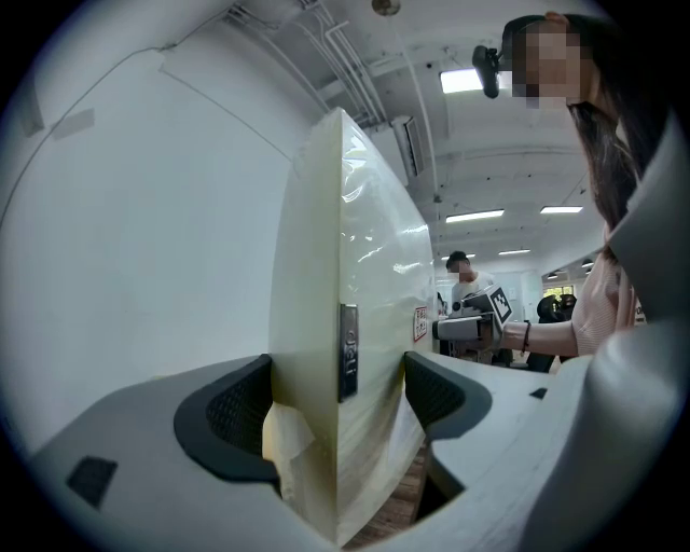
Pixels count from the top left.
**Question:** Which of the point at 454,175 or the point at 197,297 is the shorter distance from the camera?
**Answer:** Should be the point at 197,297.

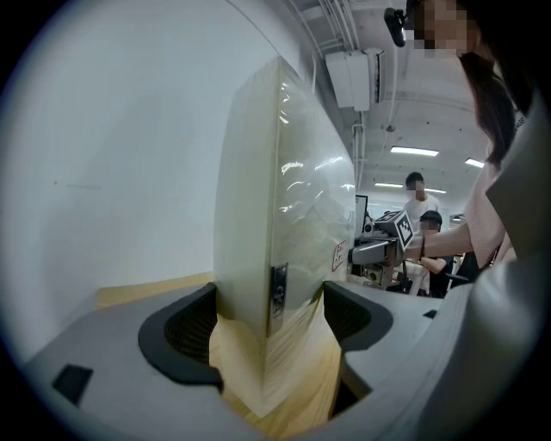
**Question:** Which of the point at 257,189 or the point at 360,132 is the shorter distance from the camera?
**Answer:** Should be the point at 257,189.

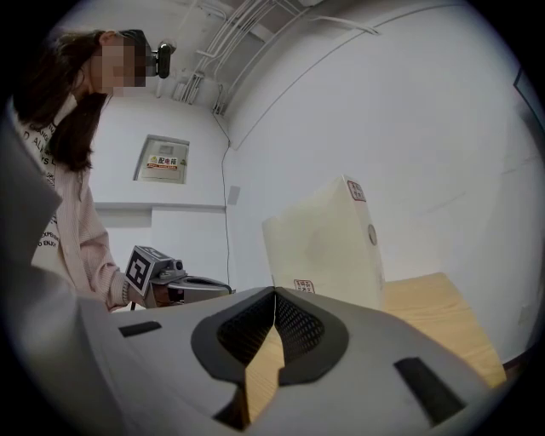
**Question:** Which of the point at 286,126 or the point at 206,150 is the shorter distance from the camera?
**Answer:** Should be the point at 286,126.

